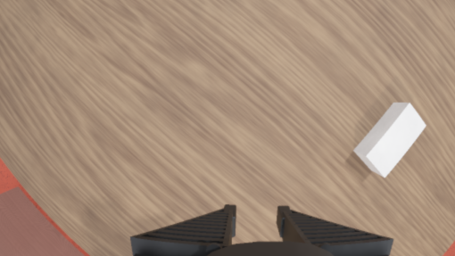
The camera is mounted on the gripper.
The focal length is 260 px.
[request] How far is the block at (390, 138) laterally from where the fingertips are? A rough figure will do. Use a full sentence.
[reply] The side offset from the fingertips to the block at (390, 138) works out to 15 centimetres right.
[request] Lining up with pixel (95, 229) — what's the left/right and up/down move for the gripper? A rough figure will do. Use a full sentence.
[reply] The sideways and vertical offset from the gripper's axis to pixel (95, 229) is 21 centimetres left and 10 centimetres down.
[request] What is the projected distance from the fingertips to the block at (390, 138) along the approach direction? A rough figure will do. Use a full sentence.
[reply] The gripper's remaining advance to be level with the block at (390, 138) is 12 centimetres.
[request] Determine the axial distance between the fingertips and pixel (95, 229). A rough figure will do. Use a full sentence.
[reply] Moving straight along its axis, the tool tip reaches the level of pixel (95, 229) after 15 centimetres.
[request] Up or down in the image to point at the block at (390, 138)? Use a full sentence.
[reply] The gripper, to aim squarely at the block at (390, 138), must move in the image up.
